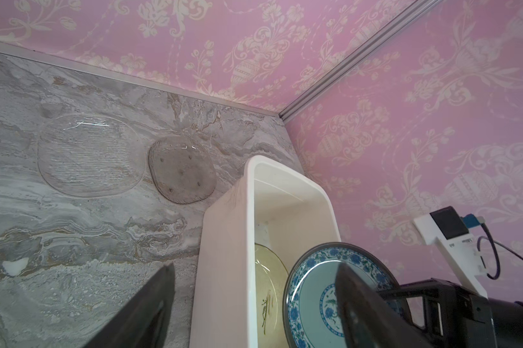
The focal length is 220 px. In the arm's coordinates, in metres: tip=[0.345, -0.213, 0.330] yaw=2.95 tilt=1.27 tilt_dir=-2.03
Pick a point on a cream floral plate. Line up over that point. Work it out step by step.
Cream floral plate: pixel (271, 273)
Going straight down, the gripper lands at: (95, 322)
Error right in the picture ~ 0.256 m
Error up in the picture ~ 0.078 m
Picture right, in the arm's axes = (cos(yaw), sin(yaw)) = (cos(2.95), sin(2.95)) = (-0.982, 0.190)
Picture up, in the arm's axes = (-sin(yaw), cos(yaw)) = (-0.190, -0.982)
Move = error right * picture right + error up * picture up = 0.256 * (-0.982, 0.190) + 0.078 * (-0.190, -0.982) = (-0.266, -0.028) m
Goal = tip + move = (0.345, -0.213) + (-0.266, -0.028) = (0.079, -0.241) m
Length of the move = sqrt((-0.266)**2 + (-0.028)**2) = 0.267 m
Lined up already (within 0.02 m)? 0.267 >= 0.02, so no
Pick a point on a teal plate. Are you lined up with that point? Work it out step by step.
Teal plate: pixel (312, 321)
Going straight down, the gripper lands at: (95, 322)
Error right in the picture ~ 0.196 m
Error up in the picture ~ -0.002 m
Picture right, in the arm's axes = (cos(yaw), sin(yaw)) = (cos(2.95), sin(2.95)) = (-0.982, 0.190)
Picture up, in the arm's axes = (-sin(yaw), cos(yaw)) = (-0.190, -0.982)
Move = error right * picture right + error up * picture up = 0.196 * (-0.982, 0.190) + (-0.002) * (-0.190, -0.982) = (-0.192, 0.039) m
Goal = tip + move = (0.345, -0.213) + (-0.192, 0.039) = (0.153, -0.174) m
Length of the move = sqrt((-0.192)**2 + 0.039**2) = 0.196 m
Lined up (within 0.02 m)? 0.196 >= 0.02, so no
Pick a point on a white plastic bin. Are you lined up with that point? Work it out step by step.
White plastic bin: pixel (273, 211)
Going straight down, the gripper lands at: (95, 322)
Error right in the picture ~ 0.276 m
Error up in the picture ~ 0.209 m
Picture right, in the arm's axes = (cos(yaw), sin(yaw)) = (cos(2.95), sin(2.95)) = (-0.982, 0.190)
Picture up, in the arm's axes = (-sin(yaw), cos(yaw)) = (-0.190, -0.982)
Move = error right * picture right + error up * picture up = 0.276 * (-0.982, 0.190) + 0.209 * (-0.190, -0.982) = (-0.311, -0.153) m
Goal = tip + move = (0.345, -0.213) + (-0.311, -0.153) = (0.034, -0.366) m
Length of the move = sqrt((-0.311)**2 + (-0.153)**2) = 0.347 m
Lined up (within 0.02 m)? 0.347 >= 0.02, so no
